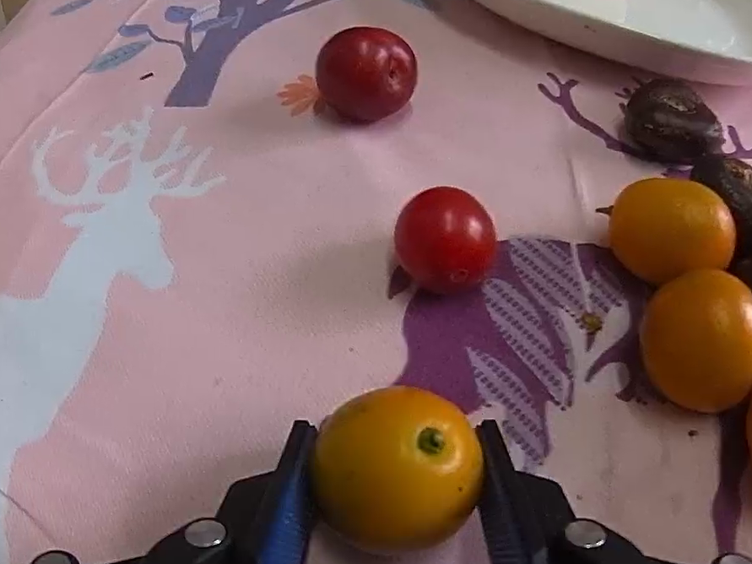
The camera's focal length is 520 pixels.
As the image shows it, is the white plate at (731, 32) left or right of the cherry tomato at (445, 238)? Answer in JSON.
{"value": "right"}
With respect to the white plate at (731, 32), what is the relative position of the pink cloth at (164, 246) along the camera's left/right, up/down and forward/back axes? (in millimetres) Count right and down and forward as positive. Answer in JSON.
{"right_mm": -297, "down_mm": 158, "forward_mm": -84}
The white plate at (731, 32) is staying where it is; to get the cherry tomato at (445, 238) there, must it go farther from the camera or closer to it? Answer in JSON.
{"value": "farther"}
